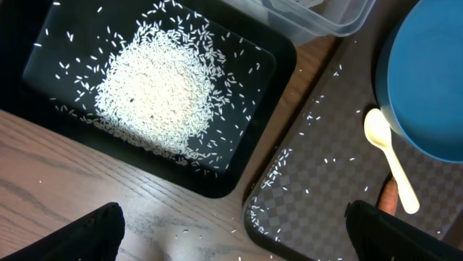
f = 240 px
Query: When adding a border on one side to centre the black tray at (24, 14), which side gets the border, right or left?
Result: left
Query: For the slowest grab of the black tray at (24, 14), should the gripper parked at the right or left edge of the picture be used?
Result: right
